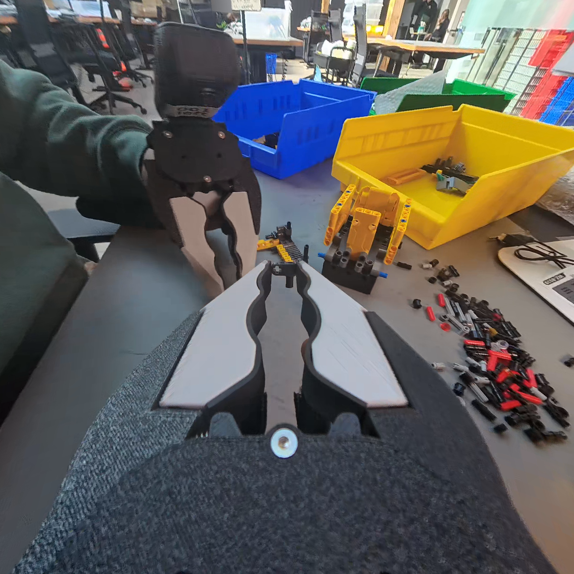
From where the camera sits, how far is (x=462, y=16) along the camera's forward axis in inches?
164.64

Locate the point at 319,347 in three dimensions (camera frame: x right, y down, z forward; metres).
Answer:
(0.011, 0.020, 0.079)

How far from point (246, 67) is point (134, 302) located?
7.691 feet

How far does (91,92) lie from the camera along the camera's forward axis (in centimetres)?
325.8

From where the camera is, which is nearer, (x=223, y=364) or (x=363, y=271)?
(x=223, y=364)

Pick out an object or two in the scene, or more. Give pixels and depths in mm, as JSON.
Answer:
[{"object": "gray bench", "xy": [130, 310], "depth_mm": 236}, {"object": "blue bin", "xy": [298, 124], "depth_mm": 384}, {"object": "big yellow bin", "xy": [465, 174], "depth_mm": 435}, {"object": "little dark gray connector", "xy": [284, 269], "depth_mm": 146}]

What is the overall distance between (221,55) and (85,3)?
16.879ft

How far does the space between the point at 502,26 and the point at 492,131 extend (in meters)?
5.520

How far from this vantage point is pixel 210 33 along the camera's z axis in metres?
0.127

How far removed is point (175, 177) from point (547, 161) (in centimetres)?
40.5

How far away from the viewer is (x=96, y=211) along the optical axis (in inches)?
13.61

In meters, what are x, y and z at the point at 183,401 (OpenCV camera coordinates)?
(-0.027, 0.030, 0.064)

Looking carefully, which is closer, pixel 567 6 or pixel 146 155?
pixel 146 155

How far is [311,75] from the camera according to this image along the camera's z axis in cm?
410.9

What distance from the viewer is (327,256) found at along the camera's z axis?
0.252 m

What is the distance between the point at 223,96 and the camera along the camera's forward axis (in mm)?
155

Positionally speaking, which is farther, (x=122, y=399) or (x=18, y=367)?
(x=18, y=367)

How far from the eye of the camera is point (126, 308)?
0.238 m
